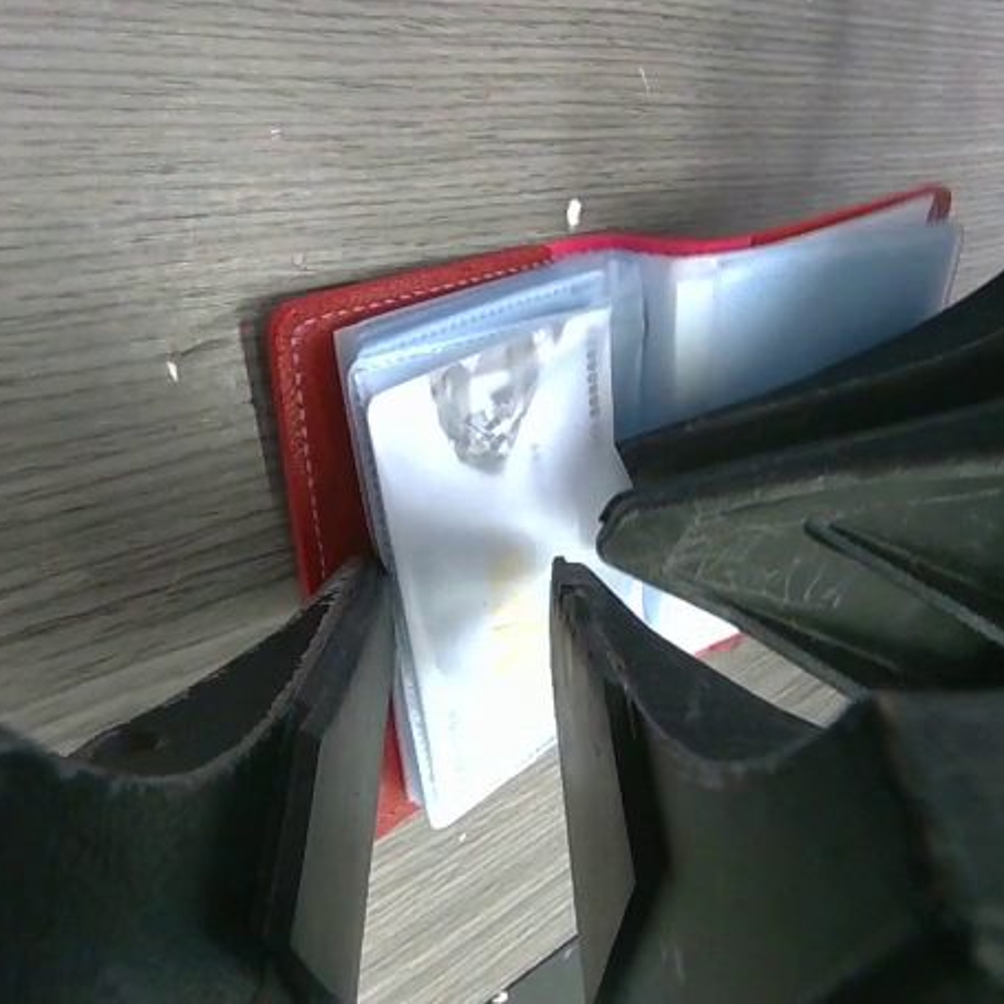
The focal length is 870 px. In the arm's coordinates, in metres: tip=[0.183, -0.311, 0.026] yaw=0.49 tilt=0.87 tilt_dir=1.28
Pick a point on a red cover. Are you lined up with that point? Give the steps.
Red cover: at (323, 490)
Going straight down, the gripper lands at: (457, 580)
Offset right in the picture ≈ -0.020 m
Offset up in the picture ≈ 0.018 m
Picture right, in the arm's axes = (cos(yaw), sin(yaw)) = (cos(0.49), sin(0.49)) = (0.882, 0.471)
Picture up, in the arm's axes = (-sin(yaw), cos(yaw)) = (-0.471, 0.882)
Move = offset right × picture right + offset up × picture up = -0.020 × (0.882, 0.471) + 0.018 × (-0.471, 0.882) = (-0.026, 0.006) m
Goal = tip + move = (0.183, -0.311) + (-0.026, 0.006) = (0.157, -0.305) m
Distance to move = √((-0.026)² + 0.006²) = 0.027 m
Lined up (within 0.02 m)? 0.027 ≥ 0.02, so no
